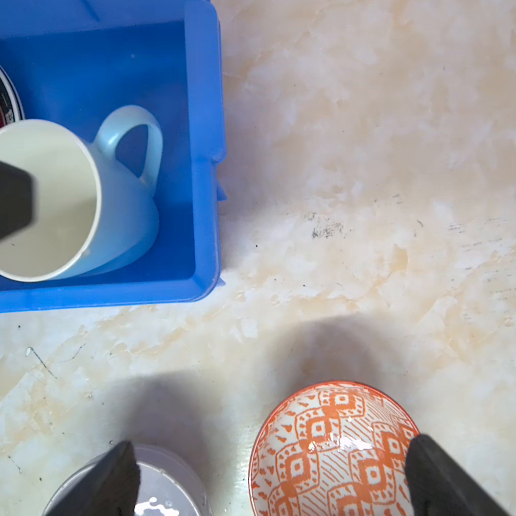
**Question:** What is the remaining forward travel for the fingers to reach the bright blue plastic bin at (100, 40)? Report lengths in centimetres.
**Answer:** about 29.9 centimetres

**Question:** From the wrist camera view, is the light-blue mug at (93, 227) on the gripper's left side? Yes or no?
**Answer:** yes

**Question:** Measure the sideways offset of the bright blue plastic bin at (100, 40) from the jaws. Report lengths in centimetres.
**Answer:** left 15.1 centimetres

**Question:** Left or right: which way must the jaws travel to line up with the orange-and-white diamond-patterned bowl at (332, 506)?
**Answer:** right

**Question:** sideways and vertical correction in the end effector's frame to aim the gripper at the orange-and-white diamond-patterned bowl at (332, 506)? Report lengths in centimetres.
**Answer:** right 4.6 centimetres, down 18.0 centimetres

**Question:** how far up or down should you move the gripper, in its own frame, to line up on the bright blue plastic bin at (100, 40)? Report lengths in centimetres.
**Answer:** up 11.5 centimetres

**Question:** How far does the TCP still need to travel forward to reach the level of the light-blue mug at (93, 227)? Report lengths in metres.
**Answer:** about 0.111 metres

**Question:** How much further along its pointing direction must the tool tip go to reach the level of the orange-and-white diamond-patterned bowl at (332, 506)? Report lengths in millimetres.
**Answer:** about 89 millimetres

